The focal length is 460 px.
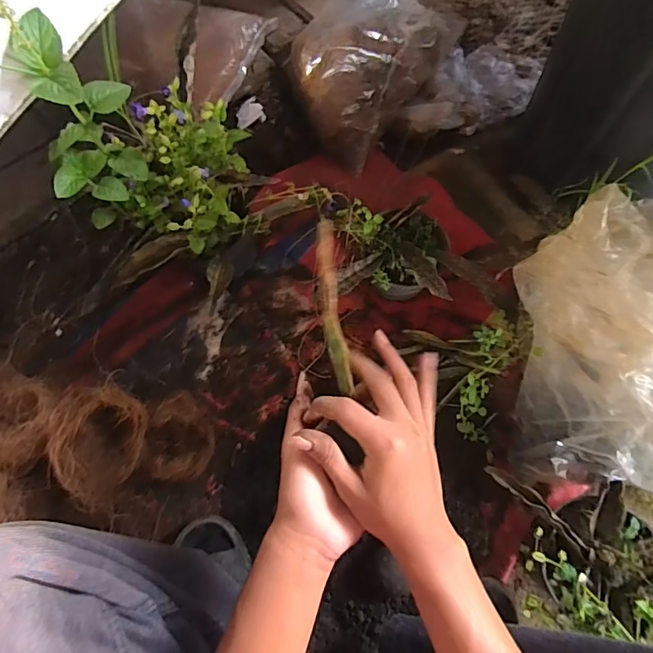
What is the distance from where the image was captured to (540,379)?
0.62m

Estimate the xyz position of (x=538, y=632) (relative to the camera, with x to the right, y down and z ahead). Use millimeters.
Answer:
(209, 301, 465)

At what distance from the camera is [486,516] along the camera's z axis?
657 millimetres

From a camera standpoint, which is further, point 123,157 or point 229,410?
point 229,410

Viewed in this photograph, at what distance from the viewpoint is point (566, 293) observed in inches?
20.80

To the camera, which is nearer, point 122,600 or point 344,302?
point 122,600

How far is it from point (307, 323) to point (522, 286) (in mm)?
335

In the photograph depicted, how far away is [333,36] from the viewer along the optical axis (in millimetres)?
750

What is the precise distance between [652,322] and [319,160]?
0.59m

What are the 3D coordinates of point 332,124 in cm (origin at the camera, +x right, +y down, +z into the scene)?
(1.1, -36.3, 82.5)

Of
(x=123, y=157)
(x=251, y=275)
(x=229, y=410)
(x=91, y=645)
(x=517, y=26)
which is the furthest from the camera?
(x=517, y=26)

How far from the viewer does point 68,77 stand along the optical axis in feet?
1.49

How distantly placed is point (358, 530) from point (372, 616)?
353 millimetres

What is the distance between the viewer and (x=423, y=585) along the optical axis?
0.31m

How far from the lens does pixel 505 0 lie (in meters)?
1.02

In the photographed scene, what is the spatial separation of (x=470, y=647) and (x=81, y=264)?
0.81 meters

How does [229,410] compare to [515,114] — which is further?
[515,114]

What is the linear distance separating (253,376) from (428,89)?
618 mm

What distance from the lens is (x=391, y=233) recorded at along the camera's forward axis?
708mm

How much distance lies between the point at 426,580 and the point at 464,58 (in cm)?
93.1

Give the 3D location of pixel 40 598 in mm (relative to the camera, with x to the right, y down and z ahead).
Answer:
(-182, 173, 300)

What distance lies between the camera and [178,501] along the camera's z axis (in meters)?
0.67

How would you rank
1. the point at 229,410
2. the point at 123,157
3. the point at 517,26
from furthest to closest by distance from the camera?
the point at 517,26 → the point at 229,410 → the point at 123,157
